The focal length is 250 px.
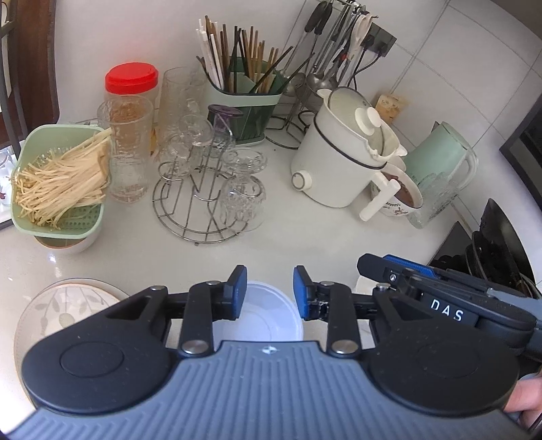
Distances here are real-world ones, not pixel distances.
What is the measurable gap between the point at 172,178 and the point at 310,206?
10.59 inches

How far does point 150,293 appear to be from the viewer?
0.286 ft

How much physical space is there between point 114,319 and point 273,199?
16.91 inches

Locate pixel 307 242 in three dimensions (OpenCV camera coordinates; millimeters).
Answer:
(64, 52, 448)

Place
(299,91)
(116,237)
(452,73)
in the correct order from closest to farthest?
1. (116,237)
2. (299,91)
3. (452,73)

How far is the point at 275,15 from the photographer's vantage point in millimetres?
414

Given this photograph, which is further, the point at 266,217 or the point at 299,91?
the point at 299,91

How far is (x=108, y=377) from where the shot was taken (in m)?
0.041

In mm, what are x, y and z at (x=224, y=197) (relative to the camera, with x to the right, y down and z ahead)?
(-65, -22, 347)

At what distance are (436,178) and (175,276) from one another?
63.1cm

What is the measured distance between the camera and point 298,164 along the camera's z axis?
0.513 metres

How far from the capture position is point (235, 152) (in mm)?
333

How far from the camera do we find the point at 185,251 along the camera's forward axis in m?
0.356

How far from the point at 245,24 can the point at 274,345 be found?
537 mm

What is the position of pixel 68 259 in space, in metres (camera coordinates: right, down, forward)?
(-0.287, 0.066, 0.272)

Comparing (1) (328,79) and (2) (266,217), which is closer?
(2) (266,217)

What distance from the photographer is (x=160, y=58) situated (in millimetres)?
368

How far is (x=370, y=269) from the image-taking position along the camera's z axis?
184 mm

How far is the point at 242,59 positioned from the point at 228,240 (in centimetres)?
32.4

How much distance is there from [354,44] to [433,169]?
1.398 ft

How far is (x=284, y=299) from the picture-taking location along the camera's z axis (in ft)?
1.029

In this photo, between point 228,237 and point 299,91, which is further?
point 299,91

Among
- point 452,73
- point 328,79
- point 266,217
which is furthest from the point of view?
point 452,73
